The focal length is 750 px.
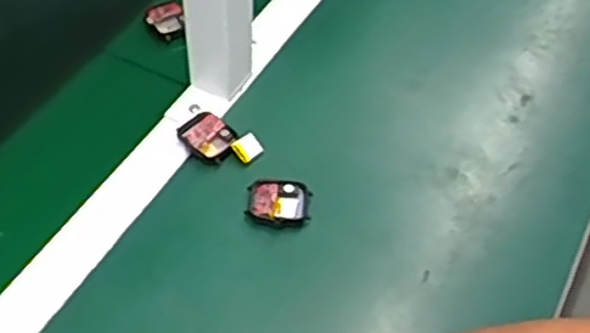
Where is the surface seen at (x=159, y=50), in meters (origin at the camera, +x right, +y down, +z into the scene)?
(-0.118, -0.102, 0.658)

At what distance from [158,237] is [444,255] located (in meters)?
0.207

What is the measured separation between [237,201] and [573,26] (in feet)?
1.186

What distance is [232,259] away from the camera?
1.727 feet

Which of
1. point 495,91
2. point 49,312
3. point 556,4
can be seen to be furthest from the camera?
point 556,4

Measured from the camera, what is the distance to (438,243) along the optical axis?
54.7 centimetres

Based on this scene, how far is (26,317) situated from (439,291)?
0.289 meters

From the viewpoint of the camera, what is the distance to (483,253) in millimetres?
546

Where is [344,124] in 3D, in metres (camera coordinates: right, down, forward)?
(0.040, -0.034, 0.608)

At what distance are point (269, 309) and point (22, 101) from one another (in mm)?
570

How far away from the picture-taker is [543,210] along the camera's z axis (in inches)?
22.79

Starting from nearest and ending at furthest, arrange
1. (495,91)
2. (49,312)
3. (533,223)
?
(49,312) → (533,223) → (495,91)

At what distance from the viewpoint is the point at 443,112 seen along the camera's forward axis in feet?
2.028

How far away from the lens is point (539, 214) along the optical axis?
22.72 inches

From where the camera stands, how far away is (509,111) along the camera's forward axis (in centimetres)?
62.5

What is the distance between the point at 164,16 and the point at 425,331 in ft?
1.195

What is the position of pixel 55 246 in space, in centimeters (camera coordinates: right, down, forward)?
(-17.9, 6.0, 55.8)

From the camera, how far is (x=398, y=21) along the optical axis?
690mm

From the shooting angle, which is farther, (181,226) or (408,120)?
(408,120)

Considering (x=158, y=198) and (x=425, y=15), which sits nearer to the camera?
(x=158, y=198)

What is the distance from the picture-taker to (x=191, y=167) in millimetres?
575
